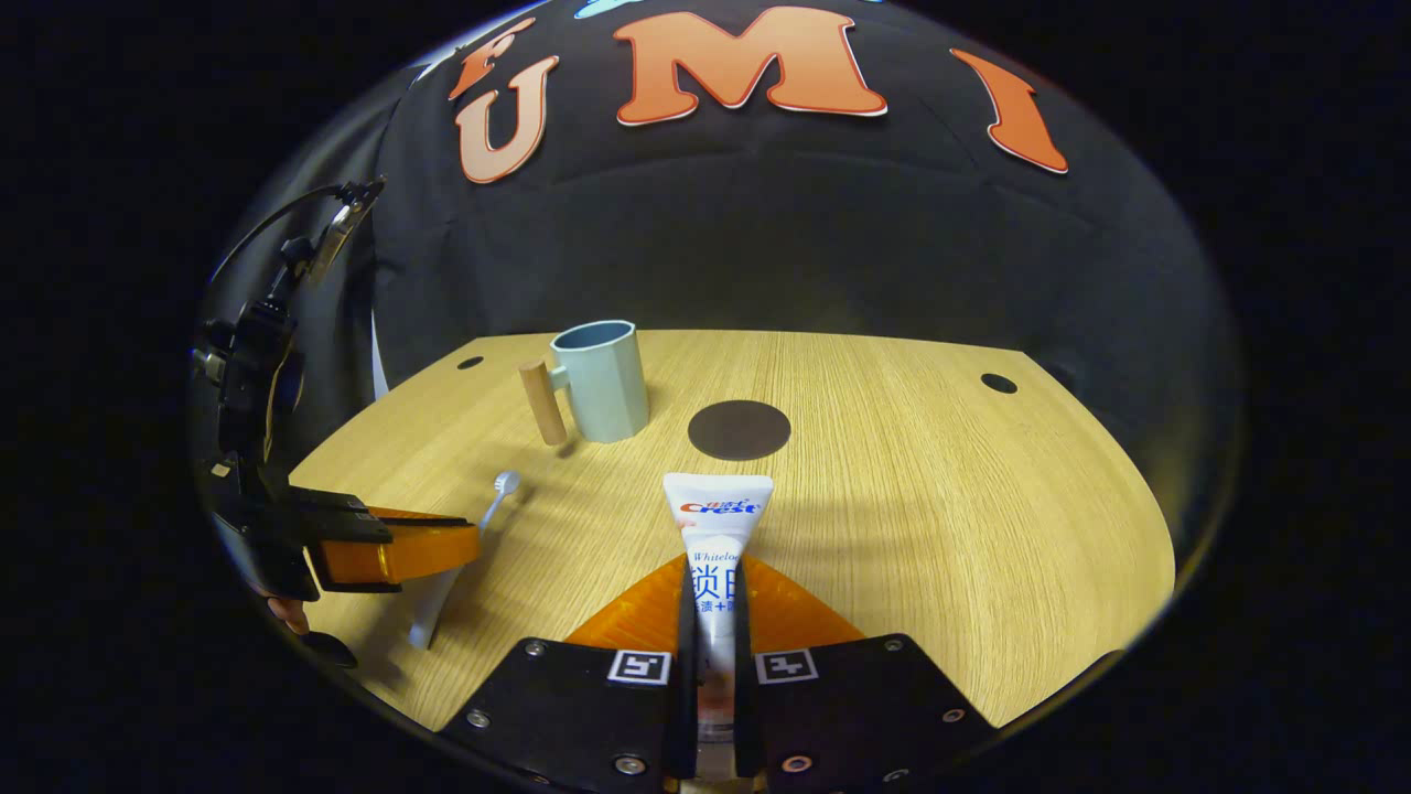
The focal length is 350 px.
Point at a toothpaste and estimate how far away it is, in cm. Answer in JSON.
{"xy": [718, 525], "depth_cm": 14.6}
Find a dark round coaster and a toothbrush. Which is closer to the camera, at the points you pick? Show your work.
Dark round coaster: at (739, 430), depth ~ 29.2 cm
Toothbrush: at (484, 519), depth ~ 20.6 cm
Comparison: 20.6 < 29.2
Answer: toothbrush
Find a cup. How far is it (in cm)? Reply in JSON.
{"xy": [601, 381], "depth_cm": 25.7}
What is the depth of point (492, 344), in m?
0.57
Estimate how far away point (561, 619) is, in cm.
15.1
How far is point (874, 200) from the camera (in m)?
0.33
